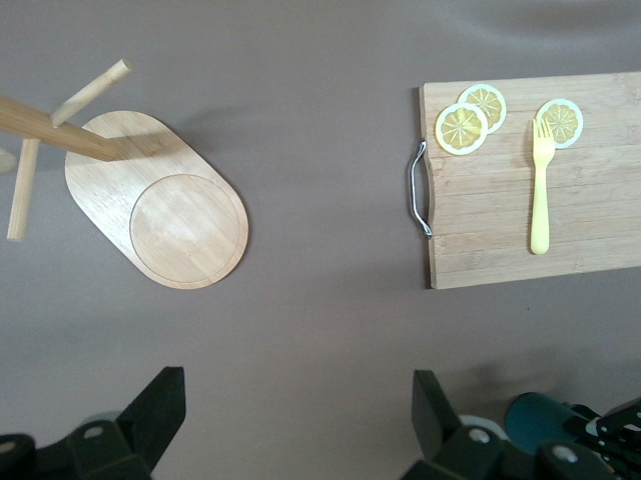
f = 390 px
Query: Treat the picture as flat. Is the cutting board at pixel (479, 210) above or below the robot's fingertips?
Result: In the picture, the cutting board at pixel (479, 210) is above the robot's fingertips.
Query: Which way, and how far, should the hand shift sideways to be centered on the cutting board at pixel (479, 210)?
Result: Just about 19.3 cm right.
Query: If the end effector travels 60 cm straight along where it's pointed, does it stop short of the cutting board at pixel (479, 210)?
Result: nope
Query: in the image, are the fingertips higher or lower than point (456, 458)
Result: In the image, the fingertips appear higher than point (456, 458).
